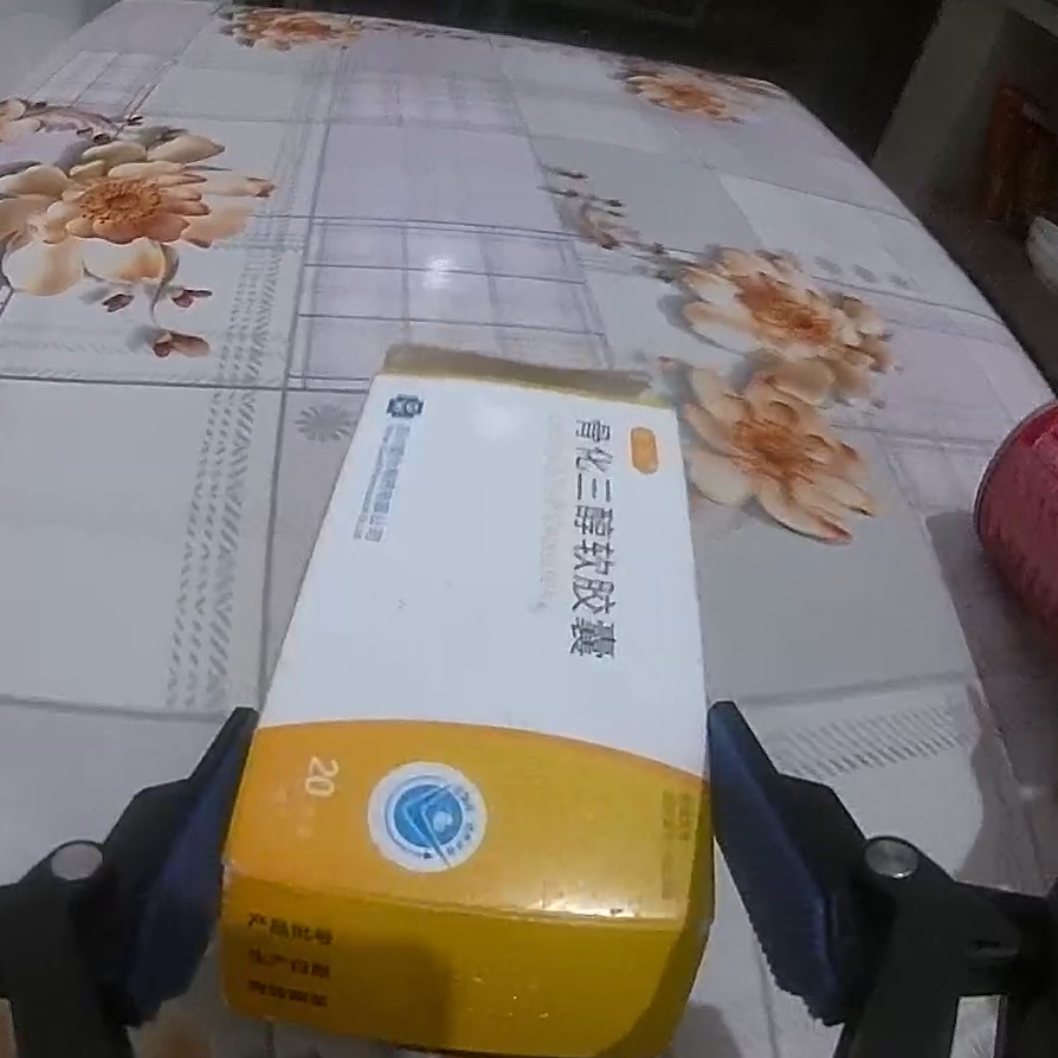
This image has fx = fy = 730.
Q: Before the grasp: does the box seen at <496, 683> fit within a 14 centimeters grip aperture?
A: Yes
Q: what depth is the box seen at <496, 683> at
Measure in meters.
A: 0.109
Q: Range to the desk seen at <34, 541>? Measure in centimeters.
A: 14.8
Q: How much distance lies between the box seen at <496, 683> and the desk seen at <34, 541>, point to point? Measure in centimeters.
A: 11.7
